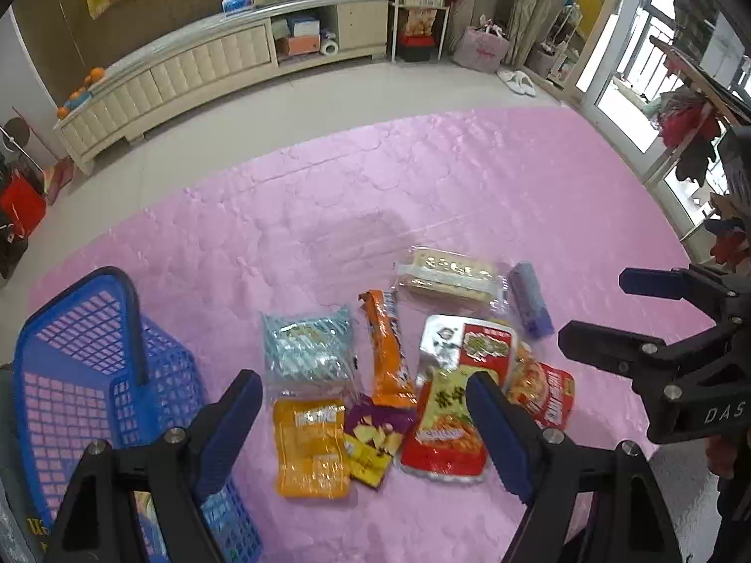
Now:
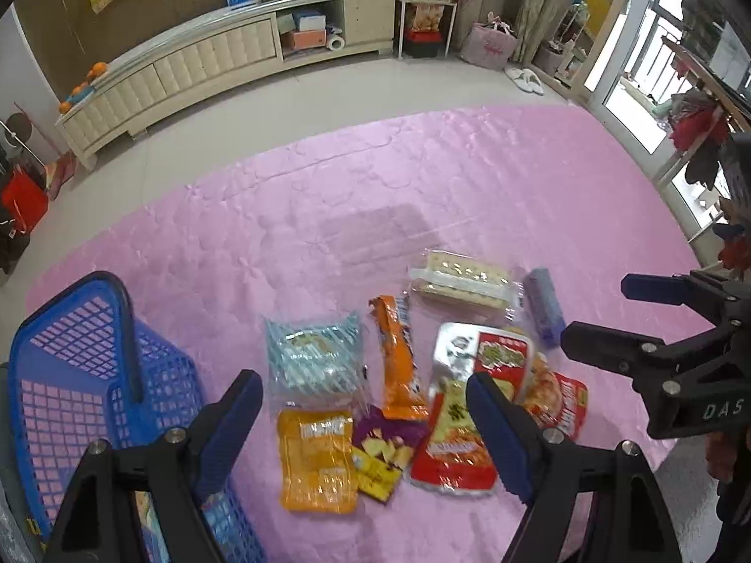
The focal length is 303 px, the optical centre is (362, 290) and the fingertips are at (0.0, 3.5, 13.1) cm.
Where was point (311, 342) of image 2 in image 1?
[304, 334]
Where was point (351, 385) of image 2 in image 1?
[342, 374]
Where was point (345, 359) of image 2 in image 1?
[336, 349]
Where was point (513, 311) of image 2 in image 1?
[498, 304]
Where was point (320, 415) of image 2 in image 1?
[313, 404]
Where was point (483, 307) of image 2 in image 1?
[468, 300]
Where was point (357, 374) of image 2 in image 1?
[348, 364]
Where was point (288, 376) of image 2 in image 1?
[283, 365]
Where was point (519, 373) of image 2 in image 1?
[503, 363]
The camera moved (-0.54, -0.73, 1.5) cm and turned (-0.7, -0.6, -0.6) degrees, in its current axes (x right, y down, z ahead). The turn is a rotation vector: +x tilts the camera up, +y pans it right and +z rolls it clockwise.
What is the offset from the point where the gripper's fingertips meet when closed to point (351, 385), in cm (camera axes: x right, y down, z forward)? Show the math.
In image 1: (342, 374)
Lens distortion: too large to triangulate
Depth ≈ 20.9 cm
Right of the camera ≈ -0.8 cm
Down from the camera ≈ 6.8 cm
Offset = (right, down, depth) − fingertips = (-0.8, 6.8, 20.9) − (0.0, 3.5, 13.1) = (-0.8, 3.3, 7.8) cm
Between the fingers? no
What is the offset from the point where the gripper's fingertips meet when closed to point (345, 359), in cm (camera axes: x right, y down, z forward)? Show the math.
In image 1: (336, 349)
Lens distortion: small
Corrected for the turn = (336, 349) rotated by (0.7, 0.6, 0.6) degrees = (339, 345)
Parallax in y = 345 − 359 = -14 px
Pixels from centre = 345 − 290 = 55 px
Depth = (focal length × move down − pixels from centre × move ahead) / parallax = (303 × (-0.73) − 55 × 1.5) / (-14) = (-221.19 − 82.5) / (-14) = -303.69 / (-14) = 21.7 cm
Right of the camera = (x − centre x) × depth / focal length = (345 − 362) × 21.7 / 303 = -1.2 cm
Down from the camera = (y − centre y) × depth / focal length = (359 − 290) × 21.7 / 303 = 4.9 cm
Offset = (right, down, depth) − fingertips = (-1.2, 4.9, 21.7) − (0.0, 3.5, 13.1) = (-1.2, 1.4, 8.6) cm
Between the fingers? no
